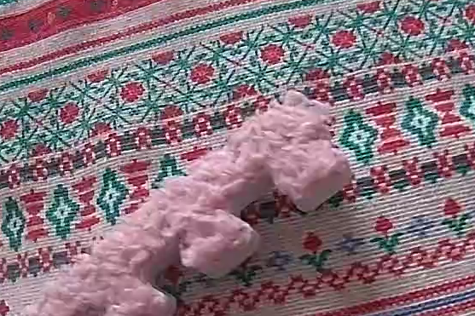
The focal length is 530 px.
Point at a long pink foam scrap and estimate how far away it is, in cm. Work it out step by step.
Position in the image: (185, 225)
Edge pixels: (144, 199), (203, 275)
Apparent size = sqrt((203 - 144)^2 + (275 - 199)^2) = 96 px
True size ≈ 2.5 cm
Depth = focal length * true size / apparent size = 530 * 2.5 / 96 = 13.8 cm
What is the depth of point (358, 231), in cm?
12.9
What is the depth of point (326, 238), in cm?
13.1
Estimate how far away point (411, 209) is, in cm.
12.8
